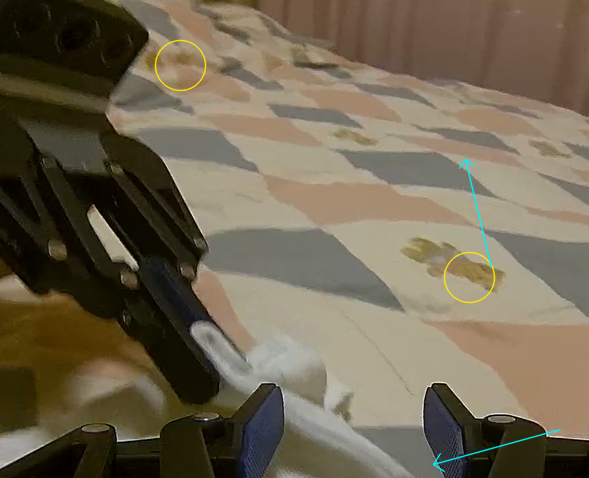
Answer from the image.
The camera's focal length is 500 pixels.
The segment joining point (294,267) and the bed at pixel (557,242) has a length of 25 centimeters.
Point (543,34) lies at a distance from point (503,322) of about 171 centimeters.
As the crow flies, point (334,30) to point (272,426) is 221 centimeters.
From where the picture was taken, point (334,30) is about 208 centimeters away.
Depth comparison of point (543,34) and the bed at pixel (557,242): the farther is point (543,34).
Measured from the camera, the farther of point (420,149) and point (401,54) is point (401,54).
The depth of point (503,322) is 33 centimeters.
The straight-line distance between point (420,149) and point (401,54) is 146 centimeters.
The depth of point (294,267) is 38 centimeters.
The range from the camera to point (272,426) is 11 centimeters.
